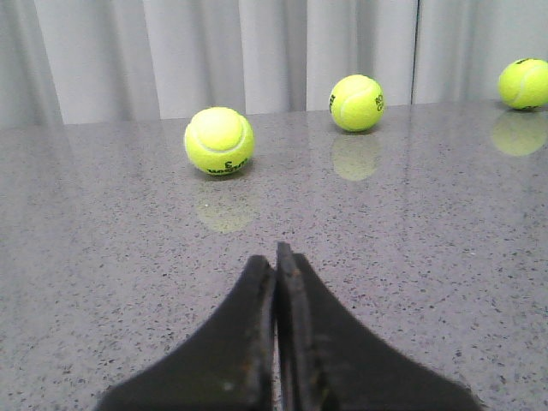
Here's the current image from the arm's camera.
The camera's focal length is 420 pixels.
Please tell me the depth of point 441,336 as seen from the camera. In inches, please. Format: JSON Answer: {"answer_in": 8.3}
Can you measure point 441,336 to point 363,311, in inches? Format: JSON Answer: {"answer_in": 1.6}
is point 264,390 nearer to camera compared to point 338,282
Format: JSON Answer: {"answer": true}
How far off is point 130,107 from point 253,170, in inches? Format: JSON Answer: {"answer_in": 13.5}
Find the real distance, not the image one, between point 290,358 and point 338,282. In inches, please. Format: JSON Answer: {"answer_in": 7.0}
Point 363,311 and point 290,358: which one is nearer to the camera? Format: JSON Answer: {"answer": "point 290,358"}
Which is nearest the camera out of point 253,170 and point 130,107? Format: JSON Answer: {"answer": "point 253,170"}
